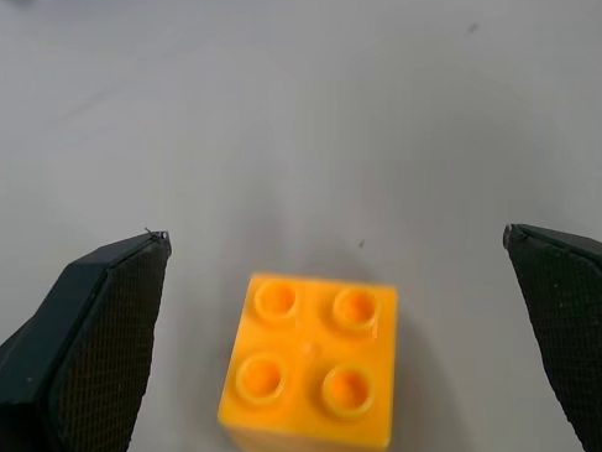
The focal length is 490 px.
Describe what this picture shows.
A yellow-orange toy brick with four round studs sits on a plain grey surface, with two dark gripper fingers at the left and right edges.
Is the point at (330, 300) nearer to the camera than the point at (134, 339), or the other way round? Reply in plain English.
The point at (134, 339).
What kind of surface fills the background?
A plain, light grey surface
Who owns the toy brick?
The photo can't tell me that.
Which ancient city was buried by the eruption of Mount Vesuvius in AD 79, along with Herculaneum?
Pompeii
